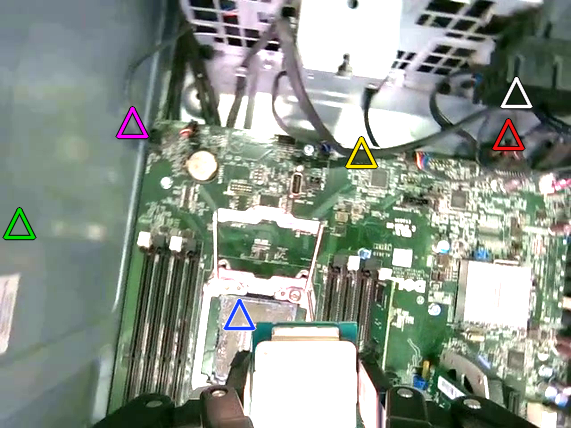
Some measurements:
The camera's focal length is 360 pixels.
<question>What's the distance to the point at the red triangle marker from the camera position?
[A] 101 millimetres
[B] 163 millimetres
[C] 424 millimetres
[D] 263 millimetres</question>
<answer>D</answer>
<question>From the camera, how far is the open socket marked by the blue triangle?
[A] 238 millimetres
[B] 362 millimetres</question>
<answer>A</answer>
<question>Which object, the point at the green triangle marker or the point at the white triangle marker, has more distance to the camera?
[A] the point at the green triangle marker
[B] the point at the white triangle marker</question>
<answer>B</answer>
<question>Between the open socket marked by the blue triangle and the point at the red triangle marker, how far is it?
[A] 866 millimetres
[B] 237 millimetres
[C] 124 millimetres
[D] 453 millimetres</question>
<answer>B</answer>
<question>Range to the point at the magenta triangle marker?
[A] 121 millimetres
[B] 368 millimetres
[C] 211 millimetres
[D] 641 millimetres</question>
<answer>C</answer>
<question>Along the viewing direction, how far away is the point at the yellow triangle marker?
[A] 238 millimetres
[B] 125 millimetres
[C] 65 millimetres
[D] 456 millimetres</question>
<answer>A</answer>
